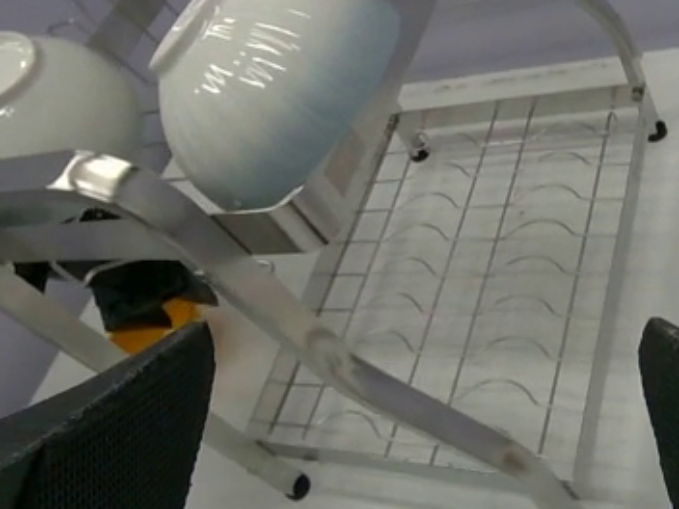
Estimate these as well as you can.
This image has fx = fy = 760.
The white bowl at (271, 64) appears at a camera distance of 0.278 m.
The white bowl at (271, 64) lies to the gripper's left.
